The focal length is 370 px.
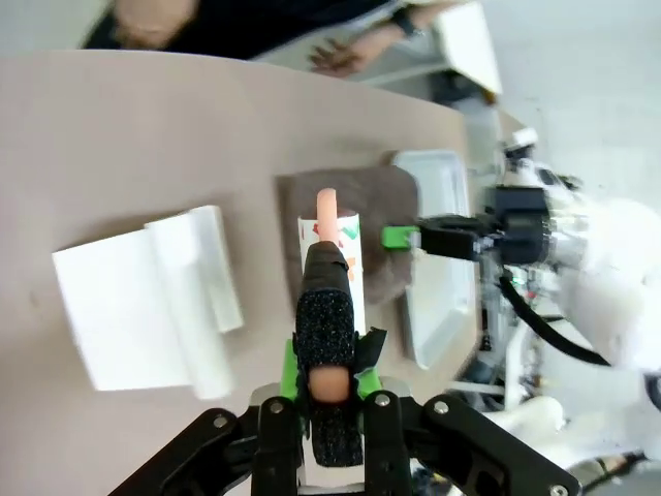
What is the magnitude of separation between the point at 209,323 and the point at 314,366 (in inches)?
3.91

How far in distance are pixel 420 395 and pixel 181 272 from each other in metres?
0.56

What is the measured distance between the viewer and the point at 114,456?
22.3 centimetres

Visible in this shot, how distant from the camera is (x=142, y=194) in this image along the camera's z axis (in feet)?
0.82

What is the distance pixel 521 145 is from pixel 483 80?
3.157ft

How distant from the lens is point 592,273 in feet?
1.07

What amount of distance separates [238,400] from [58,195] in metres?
0.23

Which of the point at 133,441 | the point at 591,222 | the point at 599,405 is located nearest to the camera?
the point at 133,441

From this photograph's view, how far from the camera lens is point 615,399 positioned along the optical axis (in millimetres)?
2892

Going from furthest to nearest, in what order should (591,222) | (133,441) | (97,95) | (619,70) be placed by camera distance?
(619,70), (591,222), (133,441), (97,95)

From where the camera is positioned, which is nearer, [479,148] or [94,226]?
[94,226]

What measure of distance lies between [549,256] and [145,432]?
405mm

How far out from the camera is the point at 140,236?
0.19m

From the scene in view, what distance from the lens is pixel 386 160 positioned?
53.5cm

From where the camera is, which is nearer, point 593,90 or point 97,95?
point 97,95

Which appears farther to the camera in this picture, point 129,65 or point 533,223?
point 533,223

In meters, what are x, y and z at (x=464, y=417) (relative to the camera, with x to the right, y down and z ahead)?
(0.036, 0.043, 0.097)

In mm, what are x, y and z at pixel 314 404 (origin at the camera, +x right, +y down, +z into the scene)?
(-8, 47, 122)

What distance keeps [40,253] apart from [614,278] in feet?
1.62

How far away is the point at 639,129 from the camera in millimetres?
2394

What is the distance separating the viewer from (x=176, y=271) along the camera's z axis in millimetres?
185

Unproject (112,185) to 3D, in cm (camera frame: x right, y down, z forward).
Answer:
(-16.2, -5.8, 23.1)

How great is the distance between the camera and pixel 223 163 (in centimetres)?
31.0
